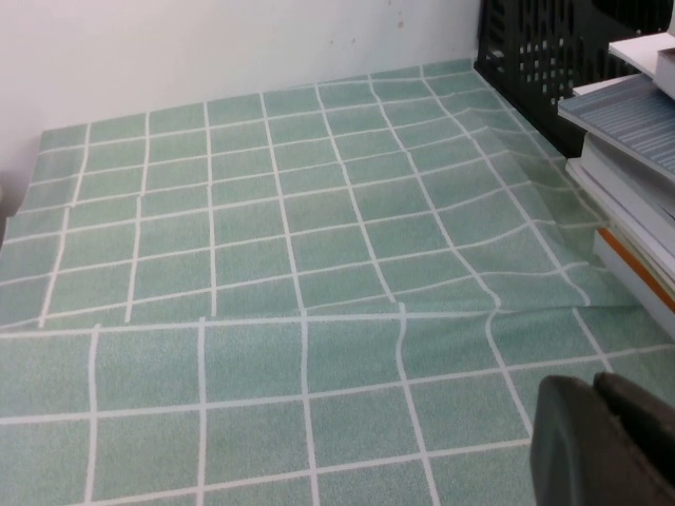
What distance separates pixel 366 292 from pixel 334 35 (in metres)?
0.287

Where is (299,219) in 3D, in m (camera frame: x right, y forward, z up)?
(-0.027, 0.423, 0.027)

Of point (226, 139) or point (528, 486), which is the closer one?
point (528, 486)

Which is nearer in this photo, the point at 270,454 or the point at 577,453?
the point at 577,453

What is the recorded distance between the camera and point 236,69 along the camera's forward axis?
1.816 ft

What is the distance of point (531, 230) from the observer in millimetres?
384

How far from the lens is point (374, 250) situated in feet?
1.289

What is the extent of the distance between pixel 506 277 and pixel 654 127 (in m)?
0.107

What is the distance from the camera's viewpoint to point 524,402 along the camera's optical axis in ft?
0.971

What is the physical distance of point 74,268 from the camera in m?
0.400

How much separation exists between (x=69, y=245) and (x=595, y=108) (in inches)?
12.70

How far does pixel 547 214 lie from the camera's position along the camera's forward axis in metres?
0.392

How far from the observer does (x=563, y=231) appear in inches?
15.12

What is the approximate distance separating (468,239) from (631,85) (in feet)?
0.412

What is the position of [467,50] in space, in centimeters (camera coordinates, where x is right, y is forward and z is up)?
(11.8, 59.4, 19.4)

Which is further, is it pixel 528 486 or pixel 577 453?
pixel 528 486

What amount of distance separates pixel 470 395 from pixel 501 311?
1.93 inches

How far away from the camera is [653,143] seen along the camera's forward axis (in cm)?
27.1

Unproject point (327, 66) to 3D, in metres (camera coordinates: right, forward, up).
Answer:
(-0.011, 0.572, 0.172)

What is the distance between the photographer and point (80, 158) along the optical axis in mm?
507

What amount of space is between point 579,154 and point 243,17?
0.941 ft

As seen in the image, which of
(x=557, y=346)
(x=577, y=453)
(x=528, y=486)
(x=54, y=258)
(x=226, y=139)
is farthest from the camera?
(x=226, y=139)

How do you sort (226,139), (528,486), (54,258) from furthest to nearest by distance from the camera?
(226,139) > (54,258) > (528,486)
